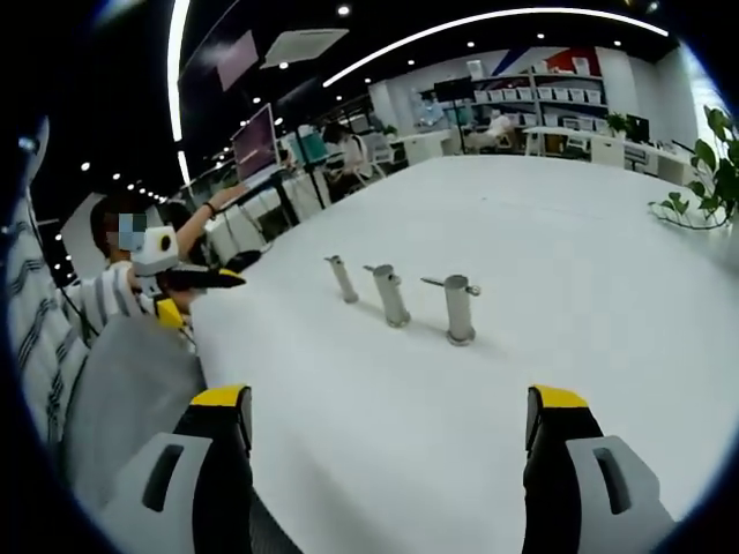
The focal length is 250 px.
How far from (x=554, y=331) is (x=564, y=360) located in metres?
0.033

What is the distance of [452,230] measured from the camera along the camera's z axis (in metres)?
0.394

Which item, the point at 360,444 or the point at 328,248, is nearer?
the point at 360,444

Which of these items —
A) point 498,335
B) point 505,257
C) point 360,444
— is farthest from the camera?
point 505,257

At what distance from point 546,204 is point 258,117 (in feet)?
2.960

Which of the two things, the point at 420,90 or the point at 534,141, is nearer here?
the point at 534,141

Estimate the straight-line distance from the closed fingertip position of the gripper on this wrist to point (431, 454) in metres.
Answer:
0.066

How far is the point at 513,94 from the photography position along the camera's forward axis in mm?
3210

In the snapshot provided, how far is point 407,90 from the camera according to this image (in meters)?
4.435

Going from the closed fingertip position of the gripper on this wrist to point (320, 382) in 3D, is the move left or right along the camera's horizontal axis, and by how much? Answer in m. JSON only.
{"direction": "left", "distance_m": 0.062}

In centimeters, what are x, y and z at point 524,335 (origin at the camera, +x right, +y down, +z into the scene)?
(13.0, 4.8, 19.3)

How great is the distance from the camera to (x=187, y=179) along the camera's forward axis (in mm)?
3783

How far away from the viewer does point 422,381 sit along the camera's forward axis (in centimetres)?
19.1

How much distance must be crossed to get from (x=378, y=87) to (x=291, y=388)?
21.686 ft

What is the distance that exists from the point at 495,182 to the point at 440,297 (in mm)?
460

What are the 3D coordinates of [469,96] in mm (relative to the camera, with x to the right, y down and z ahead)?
(1342, -2850, 2776)

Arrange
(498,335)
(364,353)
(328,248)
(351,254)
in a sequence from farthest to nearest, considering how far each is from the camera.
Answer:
(328,248) → (351,254) → (364,353) → (498,335)

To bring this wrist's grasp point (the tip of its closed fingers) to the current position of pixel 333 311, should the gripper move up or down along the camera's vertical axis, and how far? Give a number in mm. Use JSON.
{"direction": "up", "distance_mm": 26}

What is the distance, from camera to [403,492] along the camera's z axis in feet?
0.387

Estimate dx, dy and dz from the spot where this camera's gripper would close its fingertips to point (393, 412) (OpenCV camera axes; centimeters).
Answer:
(0.5, 4.1, 4.8)

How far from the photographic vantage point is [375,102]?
4.896 meters

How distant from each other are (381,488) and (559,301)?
0.236 metres

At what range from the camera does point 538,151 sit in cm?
268.6

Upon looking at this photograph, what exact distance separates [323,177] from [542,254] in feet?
7.343

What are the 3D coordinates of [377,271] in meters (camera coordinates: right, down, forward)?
(-0.004, -0.010, 0.224)

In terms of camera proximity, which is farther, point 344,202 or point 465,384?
point 344,202

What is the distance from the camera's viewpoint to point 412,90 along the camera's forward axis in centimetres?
438.0
